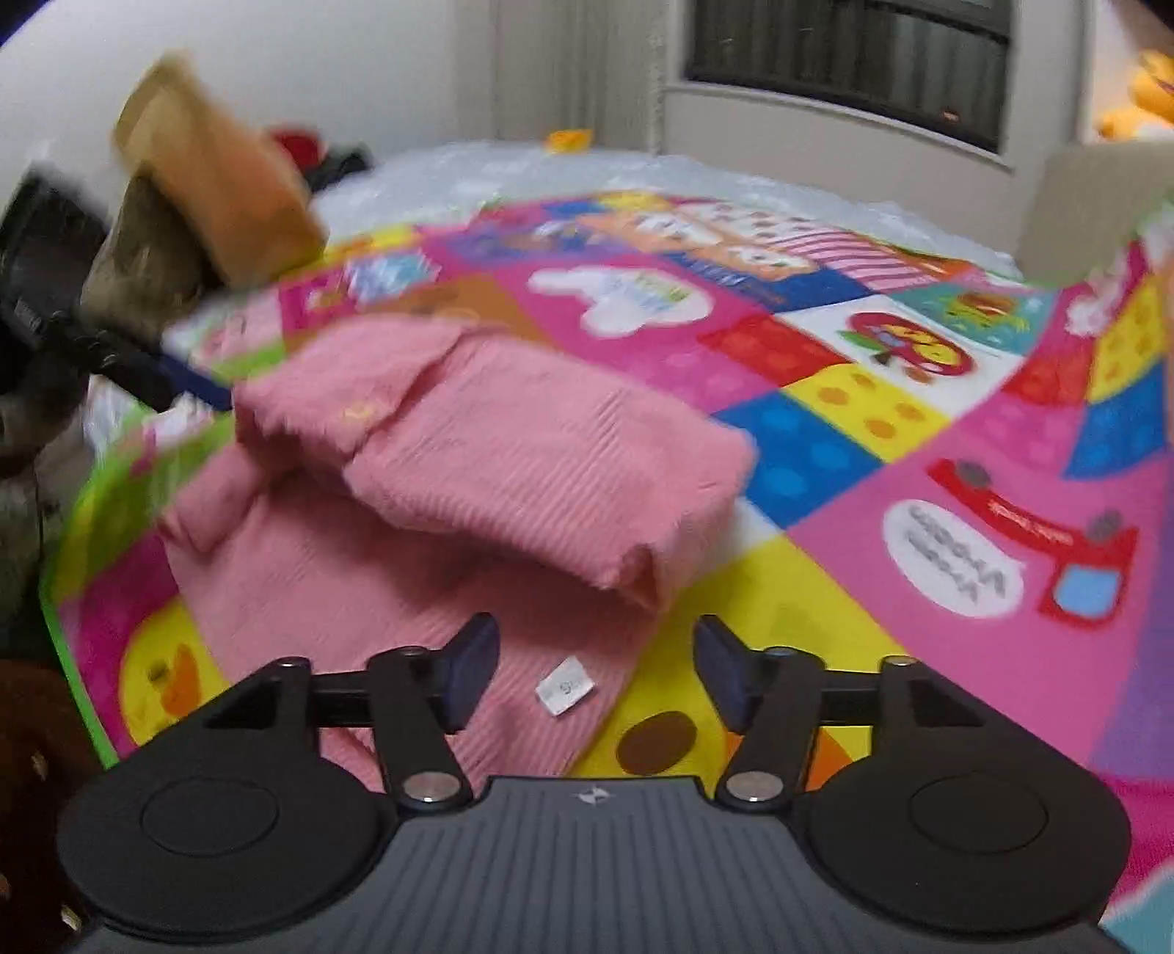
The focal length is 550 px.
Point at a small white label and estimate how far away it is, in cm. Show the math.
Location: (563, 687)
Endpoints: (543, 705), (585, 670)
Size in the image = sqrt((585 - 543)^2 + (705 - 670)^2) = 55 px
Physical size ≈ 2.0 cm
Distance from the camera = focal length * physical size / size in the image = 550 * 2.0 / 55 = 20.0 cm
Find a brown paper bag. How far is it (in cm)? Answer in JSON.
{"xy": [213, 183], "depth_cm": 41.6}
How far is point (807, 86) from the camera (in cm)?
164.7
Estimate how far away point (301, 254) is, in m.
0.567
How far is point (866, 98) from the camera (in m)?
1.537
